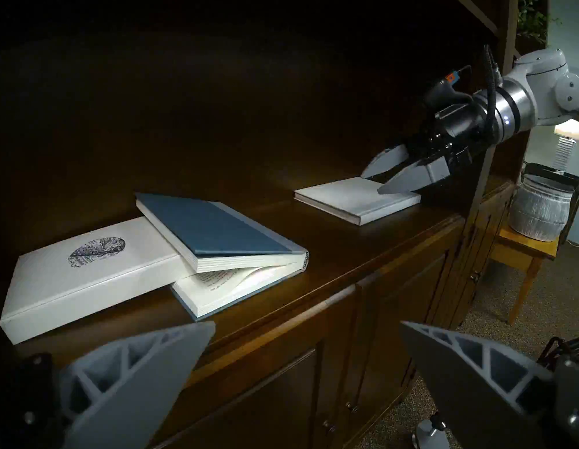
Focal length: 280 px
From the viewpoint of this photo, the spot at (172,23) is 39.0 centimeters away.
The plain white book @ (357,199) sits deeper in the scene than the spot at (440,394), by 53.0 centimeters.
Seen from the camera, the spot at (552,145) lies at a depth of 196.7 centimeters.
The distance from the camera to the spot at (159,71) is 40.4 centimeters.
From the camera's viewpoint, the closer of the spot at (297,187) and the spot at (86,151) is the spot at (86,151).
The straight-line distance between the plain white book @ (357,199) and the spot at (255,203) is 21.8 centimeters.
In camera coordinates, the spot at (255,203) has a depth of 59.8 centimeters.
